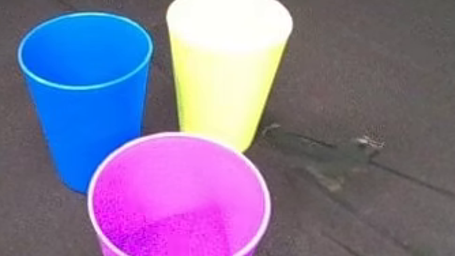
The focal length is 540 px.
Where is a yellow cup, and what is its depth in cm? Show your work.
Position in the image: (222, 46)
Edges: (170, 44), (273, 80)
Size in pixels = √((273 − 170)² + (80 − 44)²) = 109 px
Real size ≈ 5.6 cm
Distance = focal length × real size ÷ size in pixels = 540 × 5.6 ÷ 109 = 27.7 cm
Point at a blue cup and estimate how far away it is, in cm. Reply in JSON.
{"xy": [83, 63], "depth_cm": 29.4}
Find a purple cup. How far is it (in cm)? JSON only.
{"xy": [177, 200], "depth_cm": 23.5}
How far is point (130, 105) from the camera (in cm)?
25.5
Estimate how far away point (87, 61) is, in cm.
29.4
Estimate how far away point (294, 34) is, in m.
0.415
